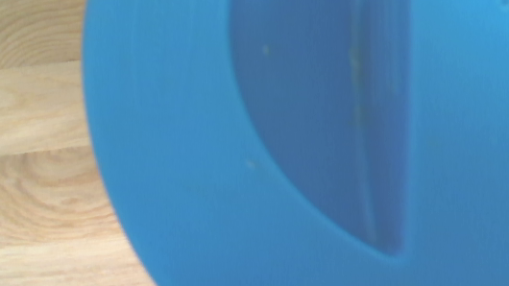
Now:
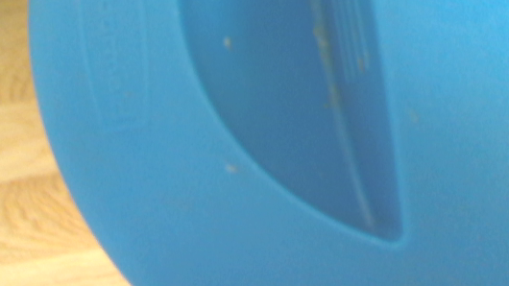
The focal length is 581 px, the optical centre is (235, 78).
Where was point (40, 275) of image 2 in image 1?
out of view
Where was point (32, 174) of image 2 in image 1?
out of view
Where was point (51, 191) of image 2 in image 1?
out of view
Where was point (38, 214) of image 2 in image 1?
out of view
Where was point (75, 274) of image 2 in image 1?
[18, 269]
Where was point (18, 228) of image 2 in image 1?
out of view
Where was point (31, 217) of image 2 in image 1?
out of view
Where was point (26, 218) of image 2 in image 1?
out of view
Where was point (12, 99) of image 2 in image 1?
out of view
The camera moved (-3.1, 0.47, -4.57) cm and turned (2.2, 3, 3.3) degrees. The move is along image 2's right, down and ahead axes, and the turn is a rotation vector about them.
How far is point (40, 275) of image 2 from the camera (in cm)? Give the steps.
In image 1: out of view, so can't triangulate
Estimated depth ≈ 35.1 cm
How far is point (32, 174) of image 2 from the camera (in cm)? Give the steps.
In image 1: out of view, so can't triangulate
Estimated depth ≈ 36.6 cm
